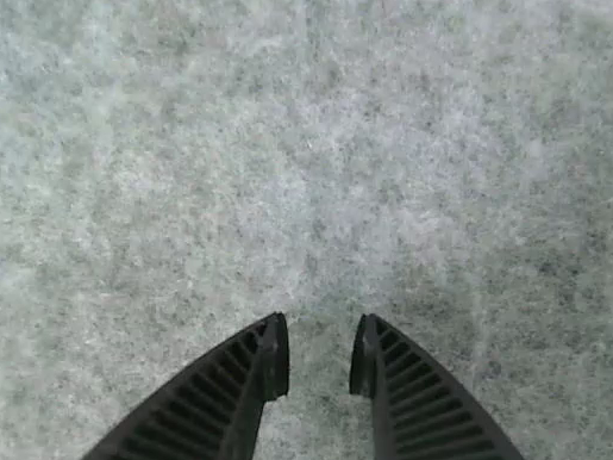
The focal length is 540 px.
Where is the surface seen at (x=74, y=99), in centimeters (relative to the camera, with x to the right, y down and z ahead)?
(-6.2, -3.5, 14.7)

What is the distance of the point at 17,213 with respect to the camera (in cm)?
14.4

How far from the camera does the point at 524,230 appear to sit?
13.8 centimetres

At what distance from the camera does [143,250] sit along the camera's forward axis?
142 mm

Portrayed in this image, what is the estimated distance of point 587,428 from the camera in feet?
0.431

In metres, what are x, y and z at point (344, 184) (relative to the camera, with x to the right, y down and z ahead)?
(0.010, -0.012, 0.141)

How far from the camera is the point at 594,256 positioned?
136 mm

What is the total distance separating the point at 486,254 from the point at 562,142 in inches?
1.38

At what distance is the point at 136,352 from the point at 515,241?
0.331 ft

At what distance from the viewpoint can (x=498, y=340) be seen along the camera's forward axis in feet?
0.443

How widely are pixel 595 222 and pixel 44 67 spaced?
15.1 centimetres

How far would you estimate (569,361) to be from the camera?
133 mm

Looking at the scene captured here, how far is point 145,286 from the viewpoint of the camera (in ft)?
0.461

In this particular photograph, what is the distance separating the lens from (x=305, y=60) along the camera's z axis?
5.72 inches

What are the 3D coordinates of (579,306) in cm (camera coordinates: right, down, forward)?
(6.8, 1.9, 13.5)

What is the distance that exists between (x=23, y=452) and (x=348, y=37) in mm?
135

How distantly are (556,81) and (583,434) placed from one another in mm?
89
